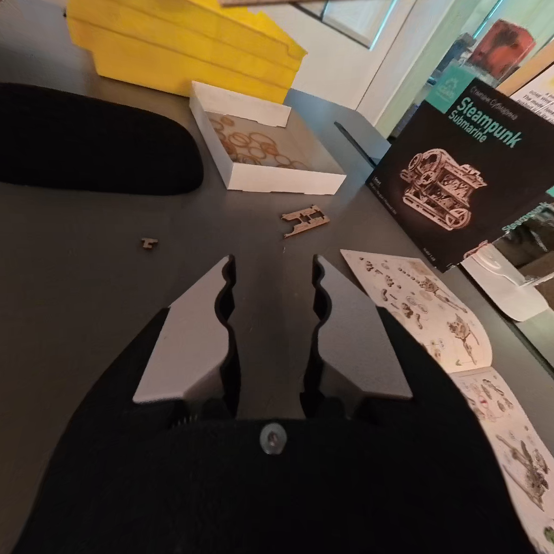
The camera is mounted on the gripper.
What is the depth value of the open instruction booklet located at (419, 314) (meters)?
0.234 meters
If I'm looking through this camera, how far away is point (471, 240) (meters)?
0.288 meters
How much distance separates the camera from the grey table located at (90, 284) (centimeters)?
15.5 centimeters
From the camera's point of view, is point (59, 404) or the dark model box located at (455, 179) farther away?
The dark model box located at (455, 179)
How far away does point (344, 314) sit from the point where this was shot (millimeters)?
89 millimeters
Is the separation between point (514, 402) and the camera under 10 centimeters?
No
